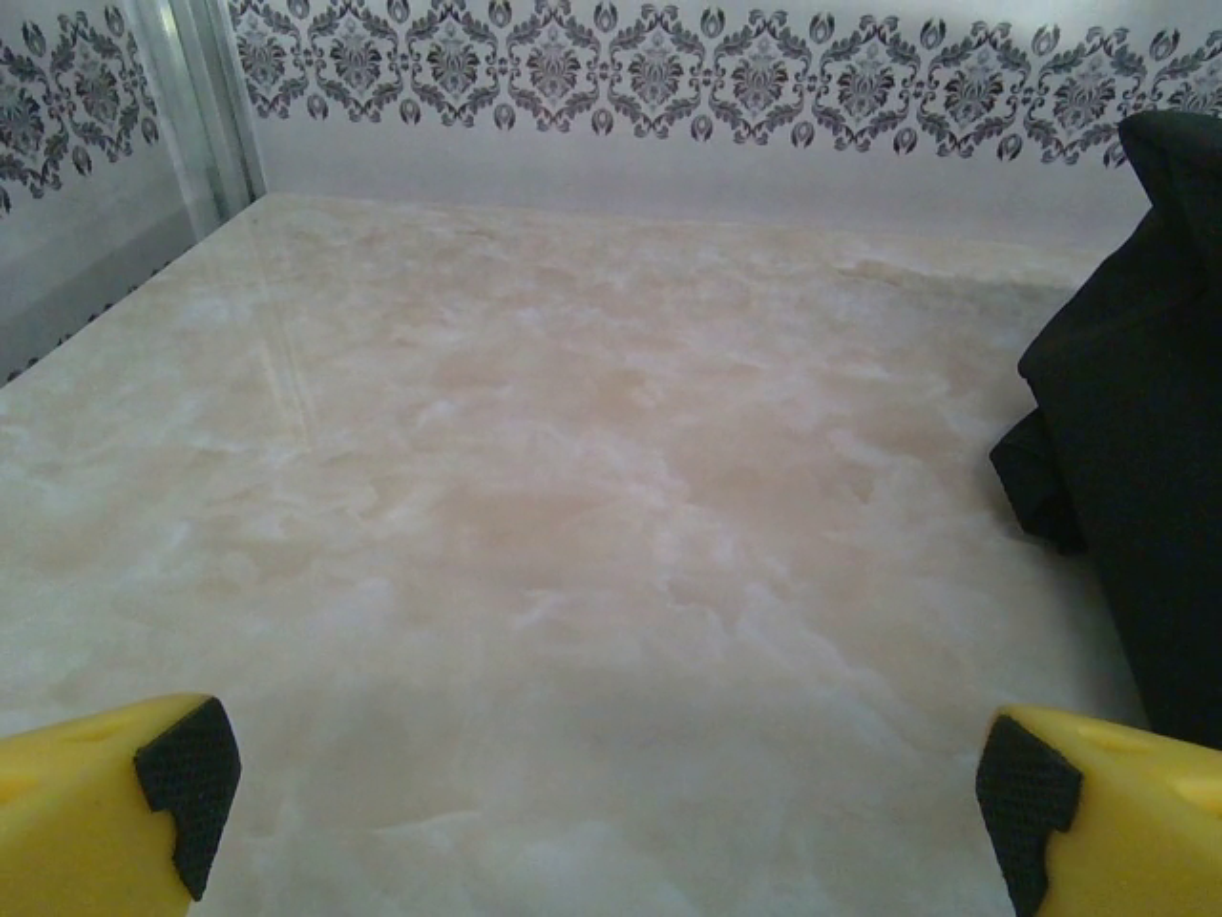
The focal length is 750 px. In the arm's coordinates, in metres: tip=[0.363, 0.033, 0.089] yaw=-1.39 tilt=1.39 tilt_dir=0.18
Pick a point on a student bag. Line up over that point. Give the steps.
Student bag: at (1146, 383)
Where the gripper would land: below the picture
Error right in the picture ≈ 0.146 m
Error up in the picture ≈ 0.121 m
Picture right, in the arm's axes = (cos(yaw), sin(yaw)) = (cos(-1.39), sin(-1.39)) = (0.180, -0.984)
Picture up, in the arm's axes = (-sin(yaw), cos(yaw)) = (0.984, 0.180)
Move = error right × picture right + error up × picture up = 0.146 × (0.180, -0.984) + 0.121 × (0.984, 0.180) = (0.145, -0.122) m
New position = tip + move = (0.363, 0.033) + (0.145, -0.122) = (0.508, -0.089) m
Length of the move = √(0.145² + (-0.122)²) = 0.189 m
Lined up before moving (within 0.02 m)? 0.189 ≥ 0.02, so no
